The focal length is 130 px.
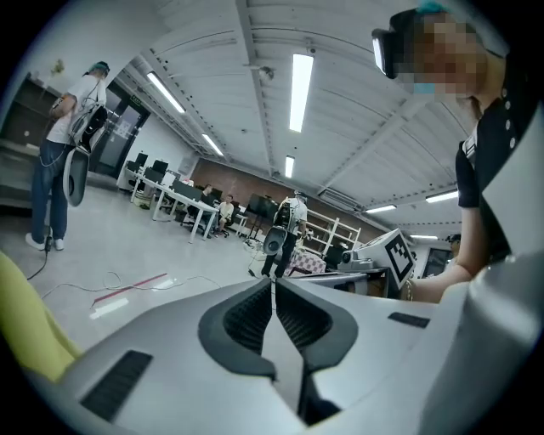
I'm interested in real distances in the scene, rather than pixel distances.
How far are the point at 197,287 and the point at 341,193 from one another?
15.108 feet

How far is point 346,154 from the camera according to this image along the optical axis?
90.64 inches

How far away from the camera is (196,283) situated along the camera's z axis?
4.084 ft

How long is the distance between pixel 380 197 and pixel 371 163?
1.60 meters

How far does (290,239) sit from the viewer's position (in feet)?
6.40

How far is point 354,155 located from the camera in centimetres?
219.1

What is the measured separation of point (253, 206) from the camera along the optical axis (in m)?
4.60

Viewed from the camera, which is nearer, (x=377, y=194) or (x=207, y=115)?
(x=207, y=115)

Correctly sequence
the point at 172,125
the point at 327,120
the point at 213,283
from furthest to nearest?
the point at 172,125 > the point at 327,120 > the point at 213,283

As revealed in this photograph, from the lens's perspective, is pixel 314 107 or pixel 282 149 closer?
pixel 314 107

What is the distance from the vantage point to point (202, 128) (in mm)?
2952

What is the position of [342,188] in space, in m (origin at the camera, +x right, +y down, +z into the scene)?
(2.231, -0.944, 3.758)

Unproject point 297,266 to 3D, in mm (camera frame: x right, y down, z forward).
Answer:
(433, 858, 2147)

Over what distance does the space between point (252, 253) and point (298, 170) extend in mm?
2901

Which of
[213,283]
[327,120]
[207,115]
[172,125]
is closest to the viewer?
[213,283]

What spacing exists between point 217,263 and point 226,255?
19.72 inches

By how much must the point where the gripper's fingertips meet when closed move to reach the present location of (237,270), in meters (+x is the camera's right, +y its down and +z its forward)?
(-0.591, 0.839, 1.914)

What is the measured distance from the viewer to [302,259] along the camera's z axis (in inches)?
84.80

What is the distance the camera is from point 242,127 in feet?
9.05

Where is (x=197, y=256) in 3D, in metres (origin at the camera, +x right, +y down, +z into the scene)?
(-1.200, 0.622, 1.848)

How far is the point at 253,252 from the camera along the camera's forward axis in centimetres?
315.0

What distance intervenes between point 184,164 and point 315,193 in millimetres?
5061

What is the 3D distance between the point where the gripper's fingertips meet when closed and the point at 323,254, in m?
4.54

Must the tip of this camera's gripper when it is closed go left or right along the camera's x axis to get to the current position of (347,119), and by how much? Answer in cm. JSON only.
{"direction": "right", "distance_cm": 114.6}

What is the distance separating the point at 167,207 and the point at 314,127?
4361 millimetres

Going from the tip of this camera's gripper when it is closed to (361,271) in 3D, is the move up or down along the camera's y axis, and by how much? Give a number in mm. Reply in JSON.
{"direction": "down", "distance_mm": 23}

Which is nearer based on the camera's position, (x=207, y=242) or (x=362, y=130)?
(x=362, y=130)
